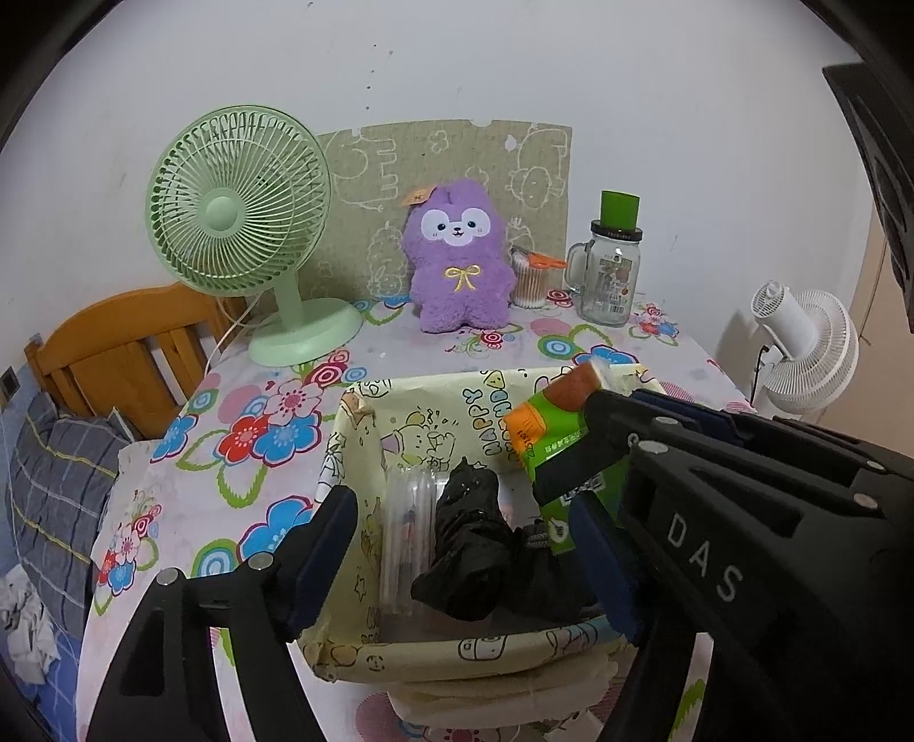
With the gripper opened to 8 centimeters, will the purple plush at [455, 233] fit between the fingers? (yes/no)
No
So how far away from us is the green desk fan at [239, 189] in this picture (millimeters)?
Somewhere near 240 millimeters.
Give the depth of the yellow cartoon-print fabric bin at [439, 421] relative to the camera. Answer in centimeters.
It's about 22.1 centimeters away.
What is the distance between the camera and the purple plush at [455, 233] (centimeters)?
The purple plush at [455, 233] sits about 41.7 centimeters away.
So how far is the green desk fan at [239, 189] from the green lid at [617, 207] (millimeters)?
~432 millimeters
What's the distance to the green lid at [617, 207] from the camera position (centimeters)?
Roughly 37.0 centimeters.
